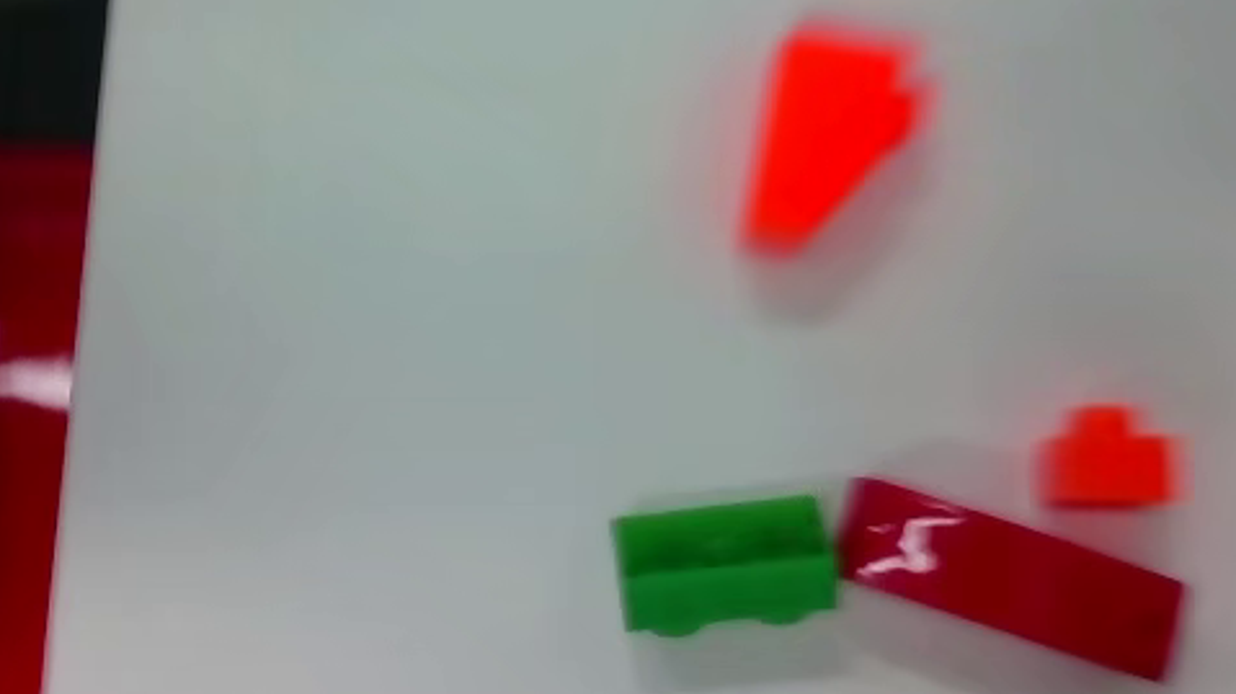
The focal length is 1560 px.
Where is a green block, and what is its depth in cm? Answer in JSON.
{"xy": [736, 561], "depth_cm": 22.7}
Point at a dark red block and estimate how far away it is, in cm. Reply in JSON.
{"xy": [932, 553], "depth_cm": 22.7}
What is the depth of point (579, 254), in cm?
24.7
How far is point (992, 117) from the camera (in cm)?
24.9
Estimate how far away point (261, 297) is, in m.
0.247
